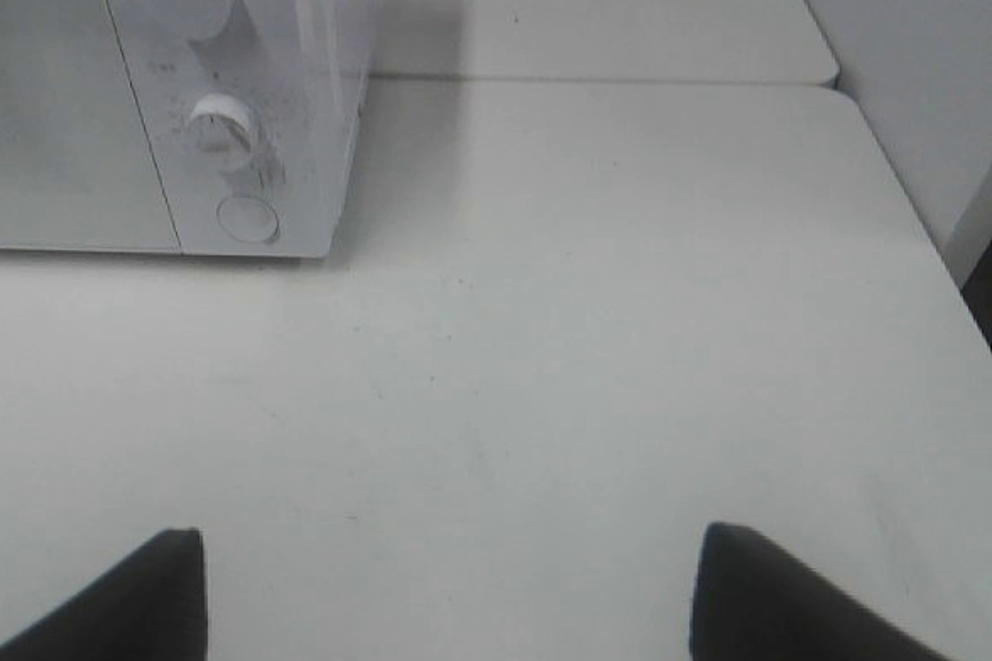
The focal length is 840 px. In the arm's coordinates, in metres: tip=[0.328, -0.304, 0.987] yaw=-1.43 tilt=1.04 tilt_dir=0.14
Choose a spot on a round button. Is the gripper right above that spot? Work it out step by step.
Round button: at (250, 222)
Where the gripper would land: below the picture
Gap right in the picture ≈ -0.113 m
Gap up in the picture ≈ 0.339 m
Picture right, in the arm's axes = (cos(yaw), sin(yaw)) = (cos(-1.43), sin(-1.43)) = (0.140, -0.990)
Picture up, in the arm's axes = (-sin(yaw), cos(yaw)) = (0.990, 0.140)
Move = gap right × picture right + gap up × picture up = -0.113 × (0.140, -0.990) + 0.339 × (0.990, 0.140) = (0.320, 0.159) m
Target = tip + move = (0.328, -0.304) + (0.320, 0.159) = (0.648, -0.145) m
Length of the move = √(0.320² + 0.159²) = 0.357 m
Lined up (within 0.02 m)? 0.357 ≥ 0.02, so no
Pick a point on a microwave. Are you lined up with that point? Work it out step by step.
Microwave: at (85, 122)
Where the gripper would land: below the picture
Gap right in the picture ≈ -0.194 m
Gap up in the picture ≈ 0.348 m
Picture right, in the arm's axes = (cos(yaw), sin(yaw)) = (cos(-1.43), sin(-1.43)) = (0.140, -0.990)
Picture up, in the arm's axes = (-sin(yaw), cos(yaw)) = (0.990, 0.140)
Move = gap right × picture right + gap up × picture up = -0.194 × (0.140, -0.990) + 0.348 × (0.990, 0.140) = (0.317, 0.241) m
Target = tip + move = (0.328, -0.304) + (0.317, 0.241) = (0.645, -0.063) m
Length of the move = √(0.317² + 0.241²) = 0.398 m
Lined up (within 0.02 m)? 0.398 ≥ 0.02, so no
